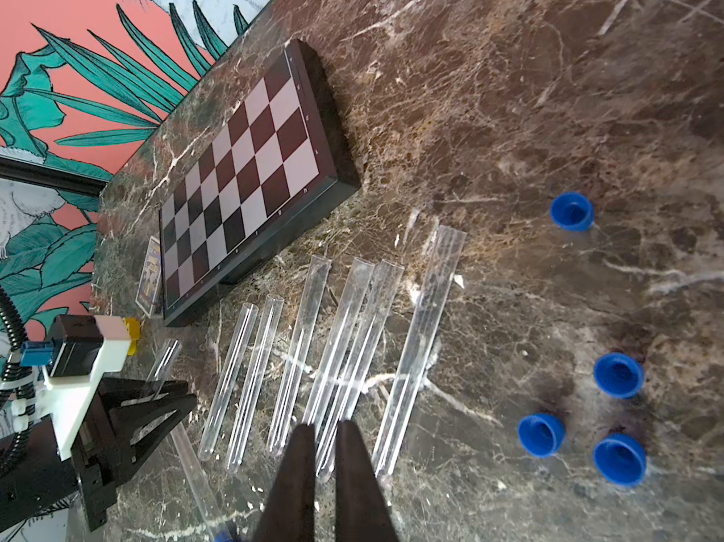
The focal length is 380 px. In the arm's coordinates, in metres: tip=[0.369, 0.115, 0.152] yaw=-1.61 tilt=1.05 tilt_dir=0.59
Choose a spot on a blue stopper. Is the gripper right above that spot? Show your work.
Blue stopper: pixel (618, 452)
Spot straight below the gripper: (333, 437)
Gap right in the image ≈ 0.037 m
Gap up in the image ≈ -0.015 m
Image right, in the arm's axes = (cos(yaw), sin(yaw)) = (cos(-1.61), sin(-1.61)) = (-0.039, -0.999)
Image up, in the arm's axes = (-sin(yaw), cos(yaw)) = (0.999, -0.039)
Move = gap right * image right + gap up * image up = 0.037 * (-0.039, -0.999) + (-0.015) * (0.999, -0.039) = (-0.016, -0.036) m
Target = tip + move = (0.369, 0.115) + (-0.016, -0.036) = (0.353, 0.079) m
Distance to move = sqrt((-0.016)^2 + (-0.036)^2) = 0.039 m
Lined up (within 0.02 m)? 0.039 >= 0.02, so no
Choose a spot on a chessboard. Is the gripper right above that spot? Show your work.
Chessboard: pixel (269, 178)
Spot straight below the gripper: (333, 437)
Gap right in the image ≈ -0.168 m
Gap up in the image ≈ 0.153 m
Image right, in the arm's axes = (cos(yaw), sin(yaw)) = (cos(-1.61), sin(-1.61)) = (-0.039, -0.999)
Image up, in the arm's axes = (-sin(yaw), cos(yaw)) = (0.999, -0.039)
Move = gap right * image right + gap up * image up = -0.168 * (-0.039, -0.999) + 0.153 * (0.999, -0.039) = (0.159, 0.162) m
Target = tip + move = (0.369, 0.115) + (0.159, 0.162) = (0.528, 0.277) m
Distance to move = sqrt(0.159^2 + 0.162^2) = 0.227 m
Lined up (within 0.02 m)? 0.227 >= 0.02, so no
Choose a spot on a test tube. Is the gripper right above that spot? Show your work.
Test tube: pixel (246, 320)
Spot straight below the gripper: (333, 437)
Gap right in the image ≈ -0.238 m
Gap up in the image ≈ 0.048 m
Image right, in the arm's axes = (cos(yaw), sin(yaw)) = (cos(-1.61), sin(-1.61)) = (-0.039, -0.999)
Image up, in the arm's axes = (-sin(yaw), cos(yaw)) = (0.999, -0.039)
Move = gap right * image right + gap up * image up = -0.238 * (-0.039, -0.999) + 0.048 * (0.999, -0.039) = (0.057, 0.236) m
Target = tip + move = (0.369, 0.115) + (0.057, 0.236) = (0.426, 0.351) m
Distance to move = sqrt(0.057^2 + 0.236^2) = 0.243 m
Lined up (within 0.02 m)? 0.243 >= 0.02, so no
